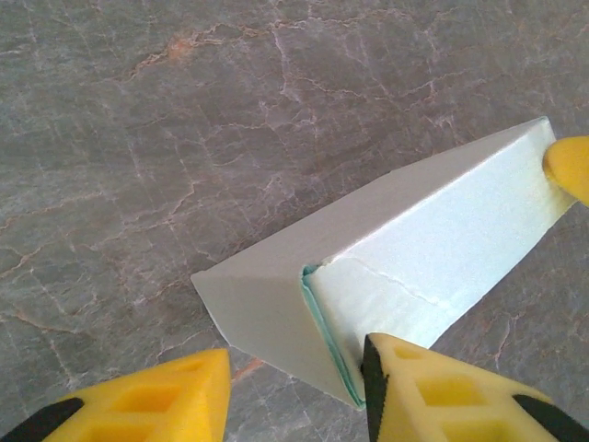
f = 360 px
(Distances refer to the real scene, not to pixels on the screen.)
How far is the spot at pixel (142, 193) away from the spot at pixel (101, 28)?
8.1 centimetres.
Camera distance of the spot at pixel (175, 98)?
18.4 centimetres.
Is it the spot at pixel (101, 28) or the spot at pixel (356, 392) that's closer to the camera?
The spot at pixel (356, 392).
Is the spot at pixel (142, 193) nearer to the camera than the spot at pixel (503, 90), or the other way round?
The spot at pixel (142, 193).
Find the depth of the spot at pixel (78, 426).
5.7 centimetres.
Estimate how far the spot at pixel (175, 98) lies from the spot at pixel (503, 90) in the physical scene.
30.9 centimetres.
How far is the spot at pixel (552, 149) from where the picture was taken?
15.8 centimetres.
